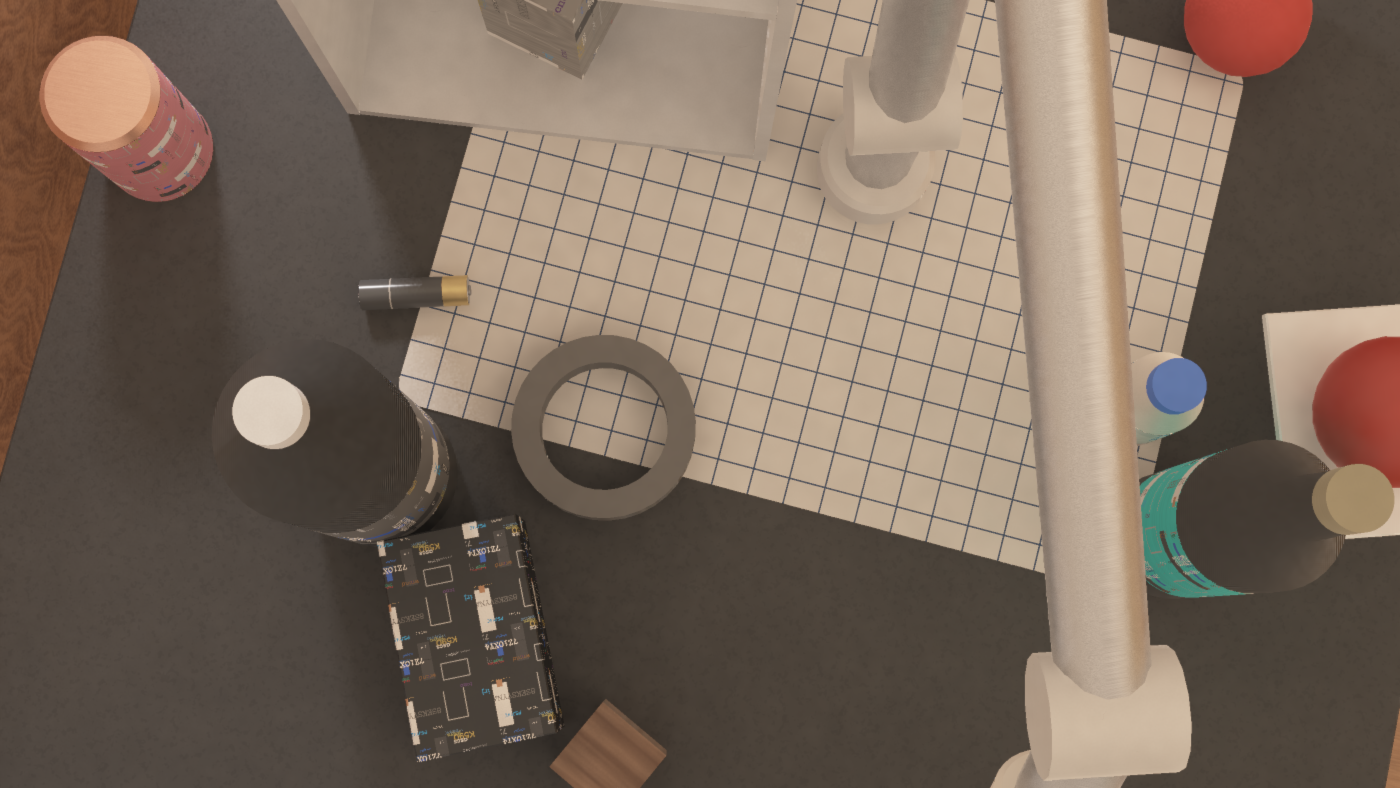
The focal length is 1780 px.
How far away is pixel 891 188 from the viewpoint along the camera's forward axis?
1061 millimetres

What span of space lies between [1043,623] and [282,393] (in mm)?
508

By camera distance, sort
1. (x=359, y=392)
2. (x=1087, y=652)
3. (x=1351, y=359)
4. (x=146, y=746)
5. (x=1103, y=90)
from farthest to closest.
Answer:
(x=146, y=746)
(x=1351, y=359)
(x=359, y=392)
(x=1087, y=652)
(x=1103, y=90)

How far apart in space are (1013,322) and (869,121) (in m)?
0.21

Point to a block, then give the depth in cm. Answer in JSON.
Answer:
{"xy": [609, 752], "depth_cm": 100.4}

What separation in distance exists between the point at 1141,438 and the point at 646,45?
383mm

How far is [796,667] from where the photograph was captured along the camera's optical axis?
3.472 feet

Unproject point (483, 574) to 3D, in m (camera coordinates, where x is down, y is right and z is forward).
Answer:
(0.101, -0.121, 0.992)

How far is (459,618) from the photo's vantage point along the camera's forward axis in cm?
98.9

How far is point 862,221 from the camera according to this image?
1085mm

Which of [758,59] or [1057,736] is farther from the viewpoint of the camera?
[758,59]

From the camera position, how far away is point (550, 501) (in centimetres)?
104.4

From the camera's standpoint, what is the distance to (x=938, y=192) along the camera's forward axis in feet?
3.60

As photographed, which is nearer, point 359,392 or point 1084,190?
point 1084,190

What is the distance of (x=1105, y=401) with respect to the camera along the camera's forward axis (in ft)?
2.24

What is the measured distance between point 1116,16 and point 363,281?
0.50 metres

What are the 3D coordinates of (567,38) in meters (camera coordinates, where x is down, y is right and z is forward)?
(-0.205, -0.076, 1.025)

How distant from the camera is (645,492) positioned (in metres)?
1.05
